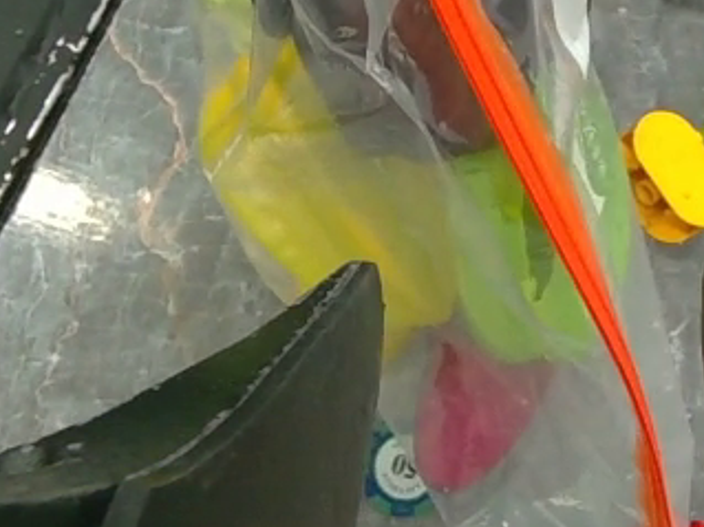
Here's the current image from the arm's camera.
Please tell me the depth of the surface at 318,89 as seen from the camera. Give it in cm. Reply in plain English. The camera sees the surface at 318,89 at a depth of 21.5 cm.
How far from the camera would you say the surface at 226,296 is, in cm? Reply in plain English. In camera coordinates, the surface at 226,296 has a depth of 41.9 cm.
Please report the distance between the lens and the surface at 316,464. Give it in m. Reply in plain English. Seen from the camera, the surface at 316,464 lies at a depth of 0.111 m.
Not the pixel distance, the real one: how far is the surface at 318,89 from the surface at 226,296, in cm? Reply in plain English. A straight line from the surface at 318,89 to the surface at 226,296 would be 21.5 cm long.
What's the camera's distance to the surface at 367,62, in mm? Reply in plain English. The distance from the camera to the surface at 367,62 is 194 mm.
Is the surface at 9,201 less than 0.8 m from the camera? Yes.
